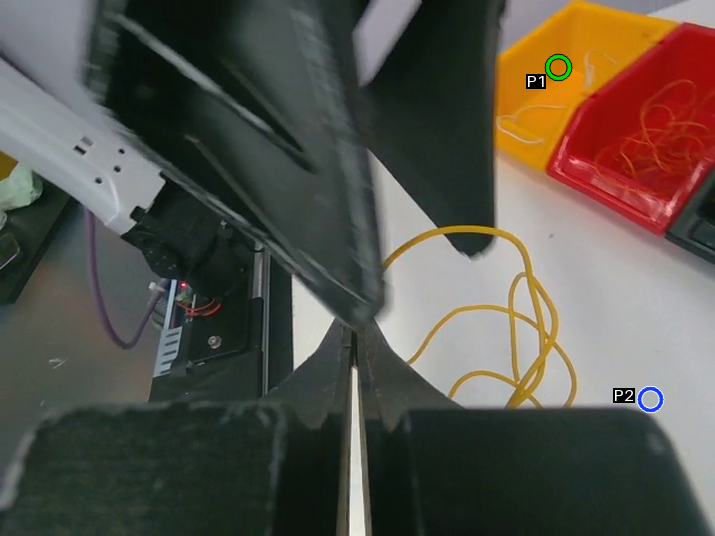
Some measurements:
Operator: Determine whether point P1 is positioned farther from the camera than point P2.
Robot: yes
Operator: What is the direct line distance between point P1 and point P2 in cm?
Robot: around 39.1 cm
